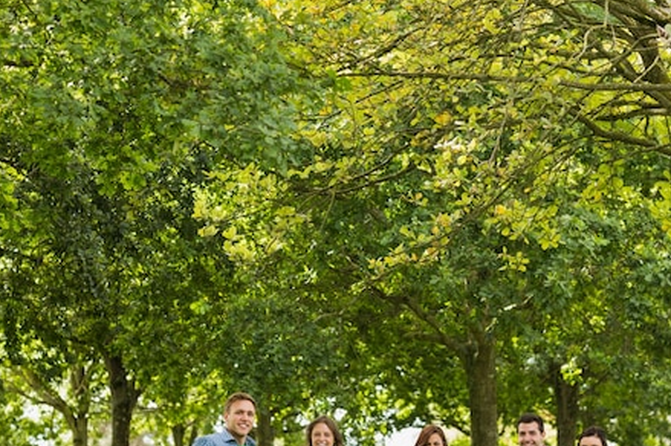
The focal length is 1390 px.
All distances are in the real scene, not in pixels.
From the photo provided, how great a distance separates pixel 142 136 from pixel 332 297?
1060 centimetres

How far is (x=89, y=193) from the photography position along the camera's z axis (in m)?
20.5

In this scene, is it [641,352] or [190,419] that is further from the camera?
[190,419]

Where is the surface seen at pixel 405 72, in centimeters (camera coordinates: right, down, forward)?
(70, -150, 1380)

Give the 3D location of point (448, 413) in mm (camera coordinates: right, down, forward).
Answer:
(3151, 5305, 38474)

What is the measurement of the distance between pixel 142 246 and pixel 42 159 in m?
3.47

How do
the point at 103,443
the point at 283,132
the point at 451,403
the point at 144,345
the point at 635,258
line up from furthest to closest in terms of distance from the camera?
the point at 103,443
the point at 451,403
the point at 144,345
the point at 635,258
the point at 283,132

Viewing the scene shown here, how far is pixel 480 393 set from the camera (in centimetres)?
2824

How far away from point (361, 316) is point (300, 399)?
2386mm

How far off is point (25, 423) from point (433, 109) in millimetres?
30544

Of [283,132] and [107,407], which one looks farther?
[107,407]

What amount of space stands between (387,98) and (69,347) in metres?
15.5

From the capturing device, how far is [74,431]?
42.2m

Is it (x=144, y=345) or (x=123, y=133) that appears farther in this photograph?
(x=144, y=345)

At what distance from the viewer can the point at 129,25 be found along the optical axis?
16.2 m

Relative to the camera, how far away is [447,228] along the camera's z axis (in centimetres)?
1361

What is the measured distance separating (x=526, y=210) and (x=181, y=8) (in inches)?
202

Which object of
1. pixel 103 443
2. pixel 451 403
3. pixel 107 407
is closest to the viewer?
pixel 451 403

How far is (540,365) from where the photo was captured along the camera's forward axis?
3247 cm

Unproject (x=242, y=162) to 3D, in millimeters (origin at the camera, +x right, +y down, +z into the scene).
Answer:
(-1018, -659, 15220)

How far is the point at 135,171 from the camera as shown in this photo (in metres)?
17.1

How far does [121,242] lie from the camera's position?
69.6 ft

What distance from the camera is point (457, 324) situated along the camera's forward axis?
27785mm
